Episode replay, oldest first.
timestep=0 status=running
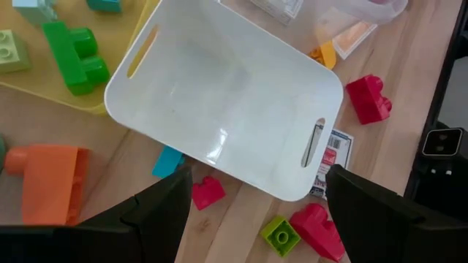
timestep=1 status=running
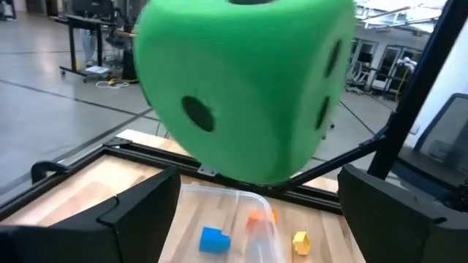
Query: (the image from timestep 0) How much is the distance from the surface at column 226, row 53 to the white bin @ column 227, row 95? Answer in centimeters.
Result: About 5.2 centimetres.
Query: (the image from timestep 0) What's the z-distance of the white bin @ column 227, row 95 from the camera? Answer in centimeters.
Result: About 29.2 centimetres.
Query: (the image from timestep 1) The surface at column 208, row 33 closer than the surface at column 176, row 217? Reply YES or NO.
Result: YES.
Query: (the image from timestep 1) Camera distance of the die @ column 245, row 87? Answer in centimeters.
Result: About 8.0 centimetres.
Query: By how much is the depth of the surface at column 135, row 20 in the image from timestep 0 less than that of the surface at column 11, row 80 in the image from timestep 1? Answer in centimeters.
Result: 300.9 centimetres.
